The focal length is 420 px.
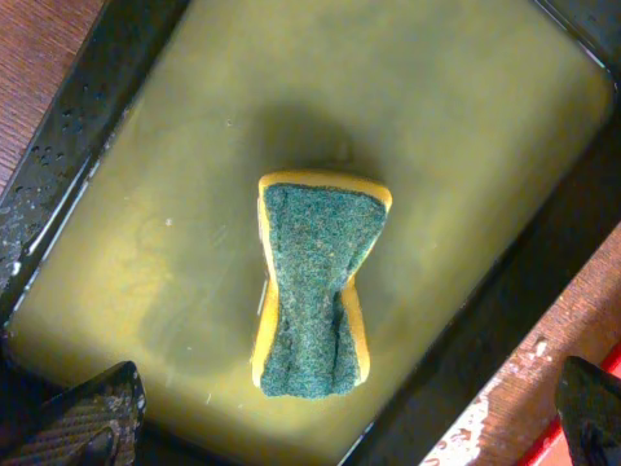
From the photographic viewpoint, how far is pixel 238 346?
8.02 inches

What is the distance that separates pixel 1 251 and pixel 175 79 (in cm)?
8.8

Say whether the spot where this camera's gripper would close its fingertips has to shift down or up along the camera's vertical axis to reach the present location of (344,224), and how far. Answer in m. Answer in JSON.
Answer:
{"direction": "up", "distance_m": 0.037}

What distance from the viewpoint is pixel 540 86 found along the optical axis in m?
0.176

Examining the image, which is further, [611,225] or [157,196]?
[157,196]

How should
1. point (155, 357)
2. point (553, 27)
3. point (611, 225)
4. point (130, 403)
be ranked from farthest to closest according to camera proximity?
1. point (155, 357)
2. point (553, 27)
3. point (611, 225)
4. point (130, 403)

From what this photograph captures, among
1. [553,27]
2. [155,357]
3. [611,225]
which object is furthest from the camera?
[155,357]

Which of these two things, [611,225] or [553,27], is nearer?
[611,225]

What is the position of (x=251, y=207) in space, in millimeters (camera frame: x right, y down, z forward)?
(-25, -11, 186)

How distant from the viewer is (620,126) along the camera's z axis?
16.9cm

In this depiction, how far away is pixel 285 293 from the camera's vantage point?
0.568 ft

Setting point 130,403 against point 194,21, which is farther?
point 194,21

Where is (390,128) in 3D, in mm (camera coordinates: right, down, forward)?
(35, -45, 179)

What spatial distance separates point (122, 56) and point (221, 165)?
52mm

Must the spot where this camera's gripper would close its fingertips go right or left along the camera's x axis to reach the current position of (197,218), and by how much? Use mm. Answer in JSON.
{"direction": "left", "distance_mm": 57}

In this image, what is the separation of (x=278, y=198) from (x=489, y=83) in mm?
104

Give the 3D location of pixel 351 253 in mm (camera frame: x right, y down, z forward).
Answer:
(17, 8, 168)

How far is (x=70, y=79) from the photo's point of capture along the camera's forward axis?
0.137 metres

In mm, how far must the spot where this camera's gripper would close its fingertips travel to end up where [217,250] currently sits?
111

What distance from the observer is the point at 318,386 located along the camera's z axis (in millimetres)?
179

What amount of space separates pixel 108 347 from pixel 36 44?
0.129 meters

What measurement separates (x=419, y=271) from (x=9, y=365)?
185 mm

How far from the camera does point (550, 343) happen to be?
21.5cm

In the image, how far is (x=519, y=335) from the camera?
0.161m

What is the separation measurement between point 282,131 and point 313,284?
0.213ft

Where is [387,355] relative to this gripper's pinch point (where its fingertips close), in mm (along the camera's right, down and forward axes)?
(30, 27, 113)

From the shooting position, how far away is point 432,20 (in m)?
0.168
